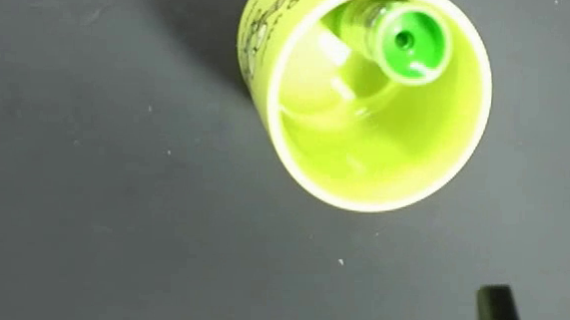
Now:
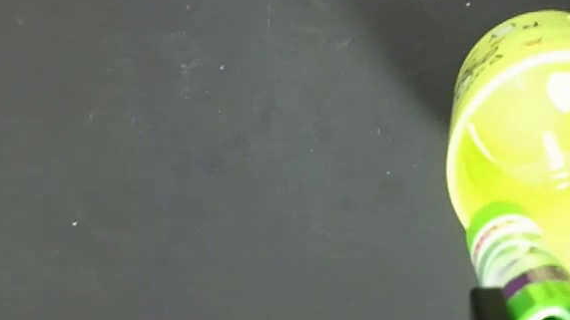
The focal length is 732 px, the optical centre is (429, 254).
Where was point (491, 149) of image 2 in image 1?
[286, 102]
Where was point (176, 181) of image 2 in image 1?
out of view
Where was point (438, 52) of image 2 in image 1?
[204, 14]
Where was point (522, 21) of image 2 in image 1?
out of view
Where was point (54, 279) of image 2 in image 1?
out of view
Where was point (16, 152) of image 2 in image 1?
out of view
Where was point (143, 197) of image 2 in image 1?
out of view
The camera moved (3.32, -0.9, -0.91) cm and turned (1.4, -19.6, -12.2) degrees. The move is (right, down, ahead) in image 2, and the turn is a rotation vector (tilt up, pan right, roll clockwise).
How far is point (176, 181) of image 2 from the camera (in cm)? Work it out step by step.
In image 1: out of view, so can't triangulate
Estimated depth ≈ 37.6 cm
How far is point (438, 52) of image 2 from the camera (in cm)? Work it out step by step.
In image 1: (204, 14)
Lens distortion: small
Corrected for the turn = (204, 14) rotated by (-1.4, 19.6, 12.2) degrees = (511, 27)
Shift in x = 511 - 438 = 73 px
Pixels from centre = 511 - 429 = 82 px
Depth = (focal length × move right - pixels from centre × move ahead) / shift = (732 × 3.32 - 82 × (-0.91)) / 73 = (2430.24 - (-74.62)) / 73 = 2504.86 / 73 = 34.3 cm
